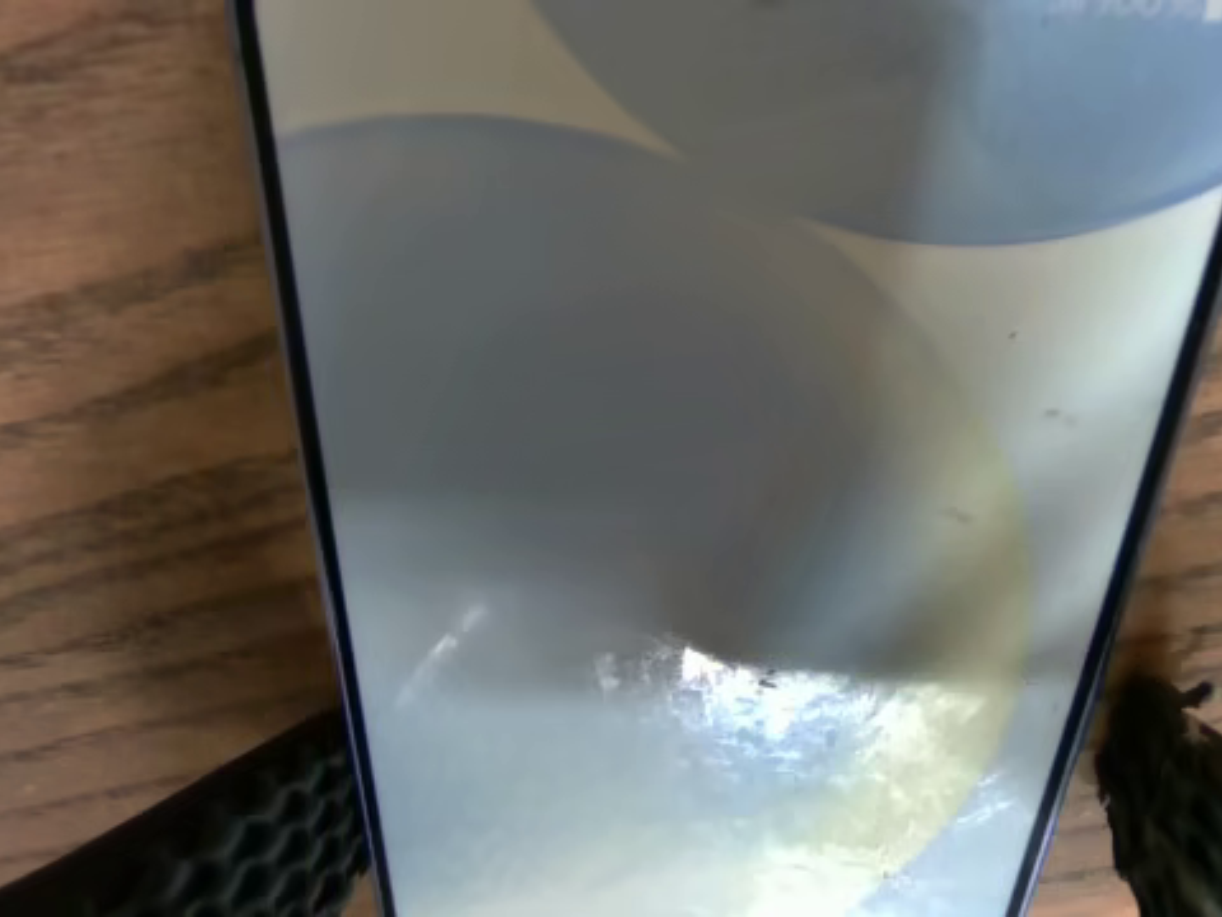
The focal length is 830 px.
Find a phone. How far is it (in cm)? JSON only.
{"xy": [749, 268], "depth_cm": 7.0}
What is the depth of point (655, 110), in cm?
6.5
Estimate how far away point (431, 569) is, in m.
0.082
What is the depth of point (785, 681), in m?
0.088
